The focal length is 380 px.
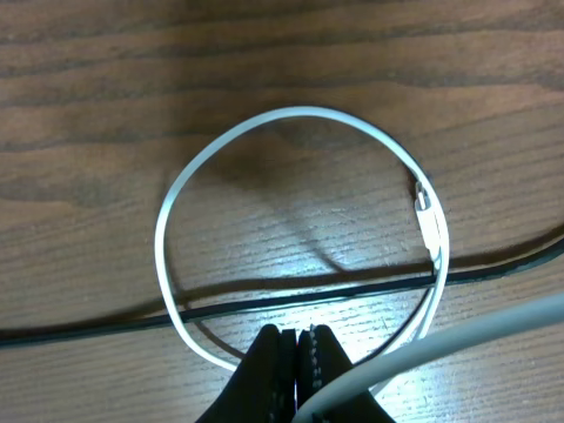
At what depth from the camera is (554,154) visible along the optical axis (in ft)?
0.443

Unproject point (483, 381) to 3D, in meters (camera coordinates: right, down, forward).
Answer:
(0.086, 0.072, 0.158)

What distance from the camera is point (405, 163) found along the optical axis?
0.446ft

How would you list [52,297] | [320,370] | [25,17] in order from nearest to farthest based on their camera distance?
[320,370], [25,17], [52,297]

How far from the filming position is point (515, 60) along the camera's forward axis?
12.7 centimetres

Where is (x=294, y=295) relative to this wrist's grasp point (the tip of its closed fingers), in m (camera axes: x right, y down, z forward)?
(0.002, -0.001, 0.053)

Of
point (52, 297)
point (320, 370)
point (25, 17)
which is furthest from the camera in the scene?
point (52, 297)

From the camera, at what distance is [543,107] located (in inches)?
5.16

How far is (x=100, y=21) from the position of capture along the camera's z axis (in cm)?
12.6

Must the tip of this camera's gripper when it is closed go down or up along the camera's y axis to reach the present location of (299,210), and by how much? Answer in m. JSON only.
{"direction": "up", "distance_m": 0.034}

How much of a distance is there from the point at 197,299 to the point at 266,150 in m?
0.063

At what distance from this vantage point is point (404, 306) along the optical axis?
0.490ft

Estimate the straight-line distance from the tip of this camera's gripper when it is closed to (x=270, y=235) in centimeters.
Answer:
5.4

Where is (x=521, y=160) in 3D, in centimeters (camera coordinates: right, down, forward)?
(8.7, -1.9, 13.6)

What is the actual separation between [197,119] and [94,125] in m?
0.036

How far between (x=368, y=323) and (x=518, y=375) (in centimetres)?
7.1

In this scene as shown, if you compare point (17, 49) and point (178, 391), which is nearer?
point (17, 49)

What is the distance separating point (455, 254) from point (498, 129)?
0.048m

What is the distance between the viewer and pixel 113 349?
155 millimetres

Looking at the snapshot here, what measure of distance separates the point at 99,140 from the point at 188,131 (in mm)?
32

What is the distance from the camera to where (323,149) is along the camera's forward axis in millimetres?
135

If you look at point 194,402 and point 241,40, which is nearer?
point 241,40

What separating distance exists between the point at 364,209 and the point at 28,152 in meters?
0.121

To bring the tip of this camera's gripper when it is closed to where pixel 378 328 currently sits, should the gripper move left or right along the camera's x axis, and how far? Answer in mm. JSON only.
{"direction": "right", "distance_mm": 36}

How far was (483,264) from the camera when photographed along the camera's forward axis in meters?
0.145

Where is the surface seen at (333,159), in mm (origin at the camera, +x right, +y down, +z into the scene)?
(18, -19, 136)

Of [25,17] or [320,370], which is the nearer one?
[320,370]
